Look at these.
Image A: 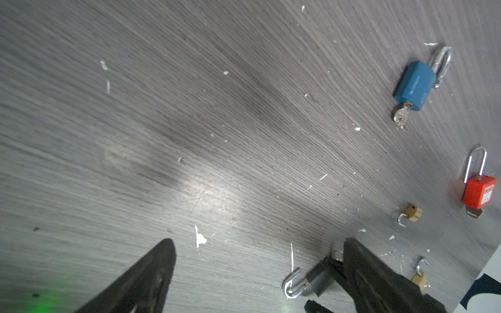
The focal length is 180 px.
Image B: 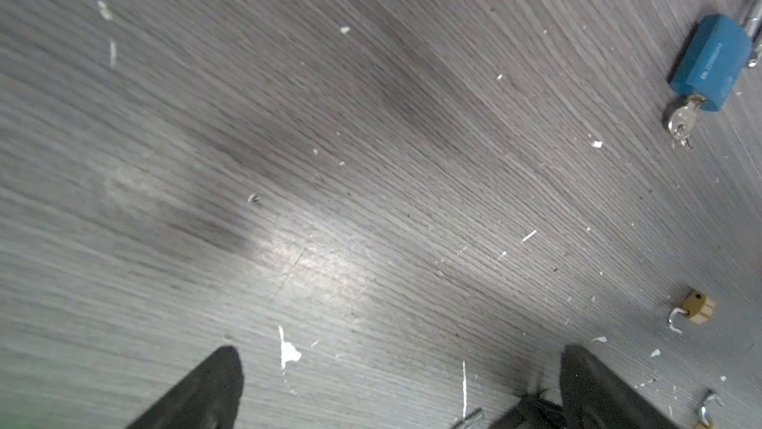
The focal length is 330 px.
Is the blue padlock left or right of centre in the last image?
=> right
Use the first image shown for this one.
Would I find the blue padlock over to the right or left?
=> right
